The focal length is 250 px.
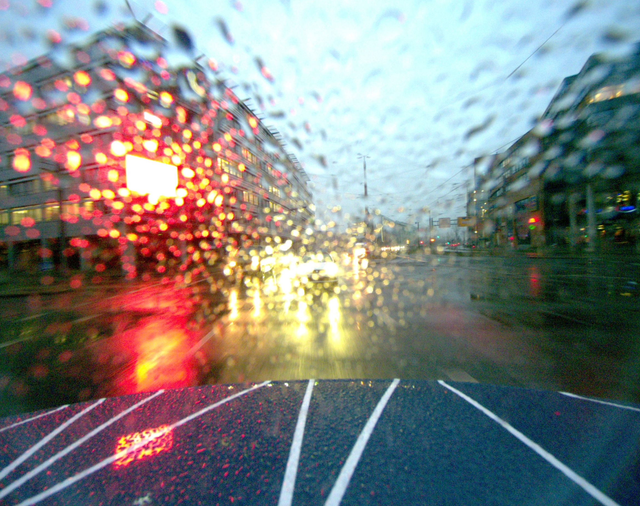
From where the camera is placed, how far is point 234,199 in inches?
1341

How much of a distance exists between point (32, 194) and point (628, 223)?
8497cm

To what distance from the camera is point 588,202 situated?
3870cm

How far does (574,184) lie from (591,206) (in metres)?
6.48

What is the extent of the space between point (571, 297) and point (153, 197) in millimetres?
30966

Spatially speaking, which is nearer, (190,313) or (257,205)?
(190,313)

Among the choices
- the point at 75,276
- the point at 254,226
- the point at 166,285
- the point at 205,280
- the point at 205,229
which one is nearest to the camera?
the point at 166,285

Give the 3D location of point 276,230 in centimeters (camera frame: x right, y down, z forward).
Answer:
(-843, -421, 4733)

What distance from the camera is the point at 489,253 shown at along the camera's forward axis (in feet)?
97.0

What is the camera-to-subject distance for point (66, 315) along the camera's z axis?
7.12 metres

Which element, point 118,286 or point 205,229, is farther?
point 205,229

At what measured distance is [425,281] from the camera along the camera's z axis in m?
11.0

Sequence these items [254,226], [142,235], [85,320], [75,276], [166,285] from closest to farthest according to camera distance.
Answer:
[85,320], [166,285], [75,276], [142,235], [254,226]

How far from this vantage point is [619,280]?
31.5 feet

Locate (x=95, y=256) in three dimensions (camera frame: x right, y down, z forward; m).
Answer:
(-28.68, 0.42, 30.97)

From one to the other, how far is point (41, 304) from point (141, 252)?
21993mm

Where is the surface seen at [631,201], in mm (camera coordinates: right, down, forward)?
(55464, -9109, 46723)

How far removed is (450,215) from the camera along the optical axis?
56374mm

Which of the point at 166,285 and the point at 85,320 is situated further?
the point at 166,285

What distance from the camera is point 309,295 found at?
891cm

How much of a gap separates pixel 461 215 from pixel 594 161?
85.7ft

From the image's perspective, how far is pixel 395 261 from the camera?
24.2 m

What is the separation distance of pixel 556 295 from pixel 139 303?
519 inches
